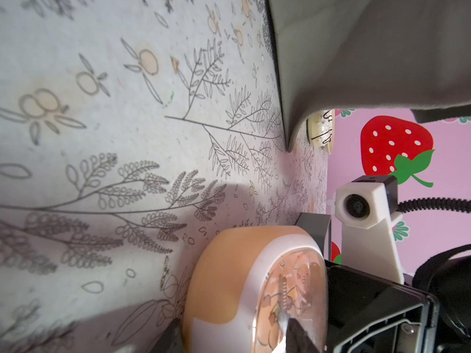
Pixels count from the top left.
1. In 3D, how far are the fingertips from the grey cloth at (426, 51)? No need to be exact.
23 cm
